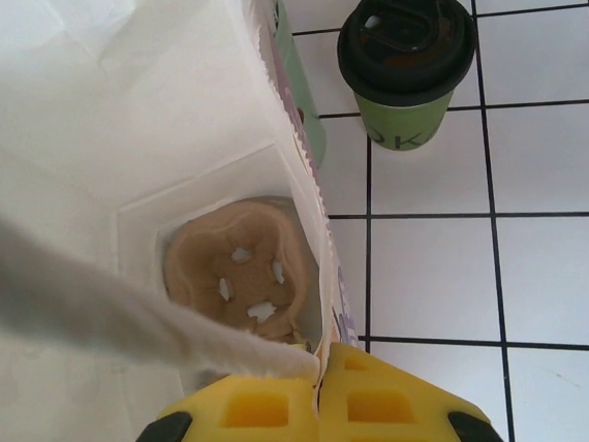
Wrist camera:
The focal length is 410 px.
Q: Let me know the depth of the takeout coffee near [406, 60].
A: 247 mm.
Q: depth check: the surface at [13, 155] vs the surface at [479, 187], which is farther
A: The surface at [479, 187].
Q: Give me the depth of the surface at [292, 375].
A: 75 mm.
